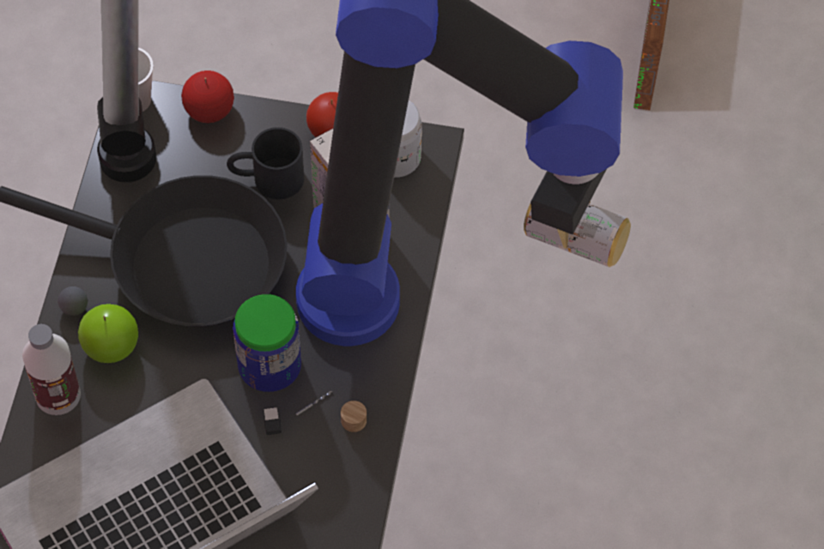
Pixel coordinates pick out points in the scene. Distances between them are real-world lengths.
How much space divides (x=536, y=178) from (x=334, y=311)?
1.337m

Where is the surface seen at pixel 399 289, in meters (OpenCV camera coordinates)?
(-0.017, 0.020, 2.808)

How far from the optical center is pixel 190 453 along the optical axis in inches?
106.35

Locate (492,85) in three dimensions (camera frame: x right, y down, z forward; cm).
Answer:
(8.9, -20.9, 229.7)

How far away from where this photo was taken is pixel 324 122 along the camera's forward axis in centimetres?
291.2

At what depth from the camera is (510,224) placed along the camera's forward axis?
3958mm

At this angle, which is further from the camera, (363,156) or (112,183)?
(112,183)

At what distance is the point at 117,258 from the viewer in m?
2.822

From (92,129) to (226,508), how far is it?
5.121 feet

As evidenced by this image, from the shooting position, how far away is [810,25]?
4207mm

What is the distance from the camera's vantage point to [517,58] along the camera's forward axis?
2.290 metres

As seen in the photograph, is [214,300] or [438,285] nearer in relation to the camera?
[214,300]

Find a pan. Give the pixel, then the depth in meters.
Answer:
(185,246), 2.870 meters

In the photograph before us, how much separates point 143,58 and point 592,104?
0.862 meters

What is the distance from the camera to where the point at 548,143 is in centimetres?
234.9

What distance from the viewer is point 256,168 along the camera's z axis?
2.876 meters

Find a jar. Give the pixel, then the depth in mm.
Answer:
[267, 343], 2656 mm

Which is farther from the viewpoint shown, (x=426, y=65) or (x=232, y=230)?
(x=426, y=65)

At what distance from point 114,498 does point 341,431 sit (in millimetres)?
307
